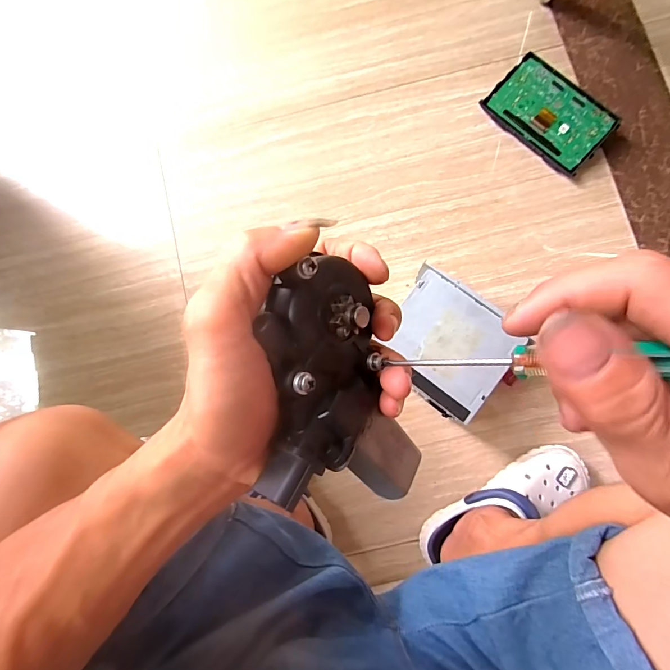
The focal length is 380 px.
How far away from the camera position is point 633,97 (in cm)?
66.1

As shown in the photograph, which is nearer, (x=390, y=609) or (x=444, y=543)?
(x=390, y=609)

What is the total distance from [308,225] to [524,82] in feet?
2.343

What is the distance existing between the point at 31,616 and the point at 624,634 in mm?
380

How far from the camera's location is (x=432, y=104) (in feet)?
2.300

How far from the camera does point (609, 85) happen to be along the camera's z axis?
0.671 m

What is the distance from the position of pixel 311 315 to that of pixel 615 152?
0.753 metres

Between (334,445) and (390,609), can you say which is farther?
(390,609)

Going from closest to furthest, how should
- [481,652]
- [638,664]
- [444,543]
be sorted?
[638,664]
[481,652]
[444,543]

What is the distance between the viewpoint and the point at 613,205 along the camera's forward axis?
65.2 cm

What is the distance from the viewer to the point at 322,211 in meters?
0.690

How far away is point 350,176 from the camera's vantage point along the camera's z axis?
0.698 meters

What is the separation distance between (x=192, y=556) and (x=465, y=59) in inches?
34.06

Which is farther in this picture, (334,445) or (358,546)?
(358,546)

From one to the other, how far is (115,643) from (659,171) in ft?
3.048

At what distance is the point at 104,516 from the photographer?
0.580ft

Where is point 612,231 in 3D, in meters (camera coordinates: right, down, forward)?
(0.466, -0.173, 0.648)

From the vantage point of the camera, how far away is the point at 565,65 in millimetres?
673

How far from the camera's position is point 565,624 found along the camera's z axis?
0.321m

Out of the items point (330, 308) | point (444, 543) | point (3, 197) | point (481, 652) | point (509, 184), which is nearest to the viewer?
point (330, 308)

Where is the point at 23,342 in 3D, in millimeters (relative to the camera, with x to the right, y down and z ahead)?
(-900, 23, 1104)

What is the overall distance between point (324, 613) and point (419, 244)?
21.80 inches

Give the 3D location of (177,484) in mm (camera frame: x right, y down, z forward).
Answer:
(-69, 66, 168)
